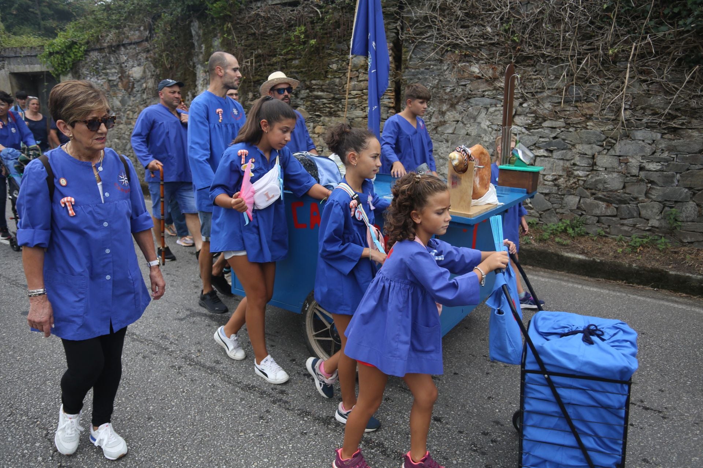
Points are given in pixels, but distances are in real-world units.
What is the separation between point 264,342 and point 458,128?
192 inches

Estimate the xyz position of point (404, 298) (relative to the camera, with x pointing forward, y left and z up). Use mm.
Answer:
(2152, -227, -280)

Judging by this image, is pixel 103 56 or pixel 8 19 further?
pixel 8 19

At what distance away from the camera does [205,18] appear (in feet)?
32.5

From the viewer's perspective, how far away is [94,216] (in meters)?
2.35

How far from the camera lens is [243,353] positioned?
3.63 metres

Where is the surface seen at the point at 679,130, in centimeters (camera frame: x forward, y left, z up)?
(564, -370, 117)

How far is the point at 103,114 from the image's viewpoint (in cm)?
227

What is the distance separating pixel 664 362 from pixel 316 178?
9.28 feet

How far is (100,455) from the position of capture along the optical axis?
2.61 metres

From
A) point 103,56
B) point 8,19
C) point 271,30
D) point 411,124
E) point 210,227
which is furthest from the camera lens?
point 8,19

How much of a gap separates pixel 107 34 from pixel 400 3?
772 centimetres

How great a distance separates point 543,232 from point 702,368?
10.4 feet

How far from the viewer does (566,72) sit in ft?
20.3

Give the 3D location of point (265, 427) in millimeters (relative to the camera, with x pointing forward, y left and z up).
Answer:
(2854, 493, -1107)

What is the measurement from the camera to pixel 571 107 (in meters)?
6.23

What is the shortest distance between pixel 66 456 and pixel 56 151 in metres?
1.57

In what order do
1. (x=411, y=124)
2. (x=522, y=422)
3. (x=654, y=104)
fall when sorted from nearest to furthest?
(x=522, y=422) < (x=411, y=124) < (x=654, y=104)

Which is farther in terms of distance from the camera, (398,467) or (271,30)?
(271,30)

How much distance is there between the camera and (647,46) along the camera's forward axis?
222 inches

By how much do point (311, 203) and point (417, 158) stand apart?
1916 millimetres

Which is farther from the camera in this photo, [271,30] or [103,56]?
[103,56]

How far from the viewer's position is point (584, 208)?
21.0ft
